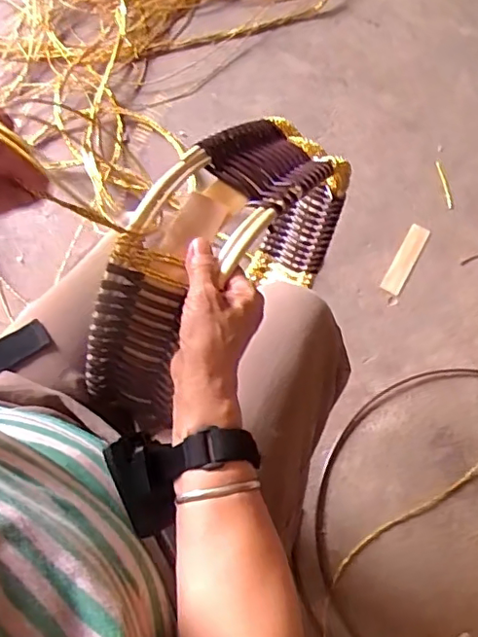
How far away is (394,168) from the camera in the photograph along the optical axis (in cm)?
115.2

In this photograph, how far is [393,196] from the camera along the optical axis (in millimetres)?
1126

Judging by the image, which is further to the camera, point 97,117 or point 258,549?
point 97,117

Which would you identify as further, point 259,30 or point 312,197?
point 259,30

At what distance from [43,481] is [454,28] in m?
1.374

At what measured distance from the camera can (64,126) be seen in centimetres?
116.1

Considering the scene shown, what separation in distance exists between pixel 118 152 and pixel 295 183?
0.777 m

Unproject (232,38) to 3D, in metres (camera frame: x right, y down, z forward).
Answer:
(-0.015, -0.609, 1.223)

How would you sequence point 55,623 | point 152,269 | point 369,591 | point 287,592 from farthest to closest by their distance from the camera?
point 369,591, point 152,269, point 287,592, point 55,623

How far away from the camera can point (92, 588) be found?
0.274 metres

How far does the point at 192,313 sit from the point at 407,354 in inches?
27.37

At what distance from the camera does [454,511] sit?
91.6 centimetres

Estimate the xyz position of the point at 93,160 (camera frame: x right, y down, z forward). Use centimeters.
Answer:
(-28.2, -30.7, 110.9)

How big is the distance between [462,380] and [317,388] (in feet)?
1.745

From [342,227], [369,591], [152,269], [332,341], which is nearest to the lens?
[152,269]

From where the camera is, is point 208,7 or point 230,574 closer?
point 230,574

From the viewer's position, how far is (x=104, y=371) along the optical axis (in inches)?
19.67

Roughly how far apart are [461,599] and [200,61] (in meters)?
1.125

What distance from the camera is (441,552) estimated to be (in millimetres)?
894

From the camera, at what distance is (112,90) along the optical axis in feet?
3.941

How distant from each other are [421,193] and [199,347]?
874 mm

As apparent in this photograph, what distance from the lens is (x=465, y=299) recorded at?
1.045 metres

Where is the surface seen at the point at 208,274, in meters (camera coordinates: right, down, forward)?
(-0.023, -0.033, 0.431)
